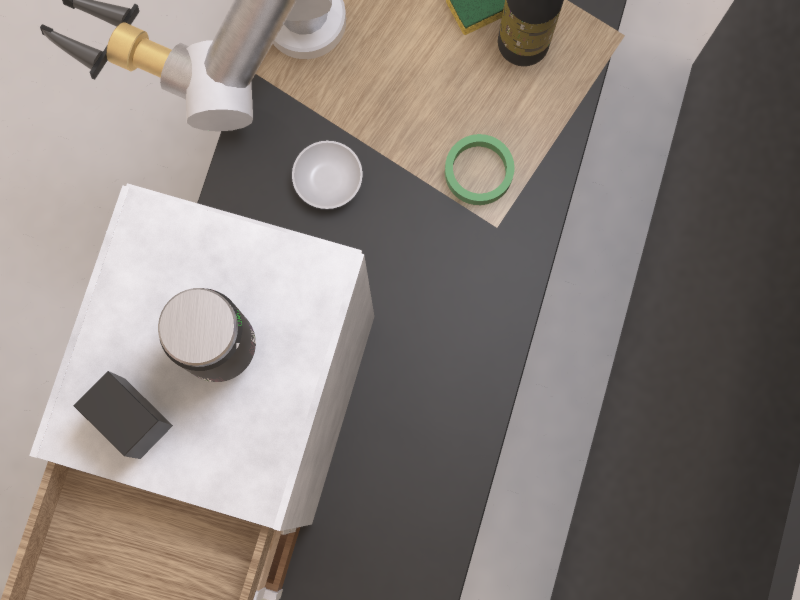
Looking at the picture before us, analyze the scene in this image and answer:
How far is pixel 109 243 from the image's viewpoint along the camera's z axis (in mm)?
1225

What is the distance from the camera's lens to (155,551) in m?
1.245

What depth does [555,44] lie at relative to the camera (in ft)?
5.551

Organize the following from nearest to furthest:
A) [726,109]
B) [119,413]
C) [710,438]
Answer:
[119,413] < [710,438] < [726,109]

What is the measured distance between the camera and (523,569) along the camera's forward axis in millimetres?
2321

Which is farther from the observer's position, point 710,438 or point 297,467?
point 710,438

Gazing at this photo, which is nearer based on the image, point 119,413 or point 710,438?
point 119,413

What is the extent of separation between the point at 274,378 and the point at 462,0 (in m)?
0.729

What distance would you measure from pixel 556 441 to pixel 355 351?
3.266 feet

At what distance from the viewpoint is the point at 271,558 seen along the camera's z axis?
4.278 feet

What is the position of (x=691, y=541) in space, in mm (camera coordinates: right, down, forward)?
(336, 279, 1341)

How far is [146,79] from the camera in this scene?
8.215 feet

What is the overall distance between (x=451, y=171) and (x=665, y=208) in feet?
2.602

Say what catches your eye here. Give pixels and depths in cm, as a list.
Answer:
- box (123, 415): 112.2 cm
- bowl (327, 174): 165.6 cm

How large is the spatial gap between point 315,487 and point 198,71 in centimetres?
57.3

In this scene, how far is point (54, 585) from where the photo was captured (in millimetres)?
1240

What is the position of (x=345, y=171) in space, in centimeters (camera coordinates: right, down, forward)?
(-7.8, -18.3, 165.5)

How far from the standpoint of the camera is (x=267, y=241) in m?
1.225
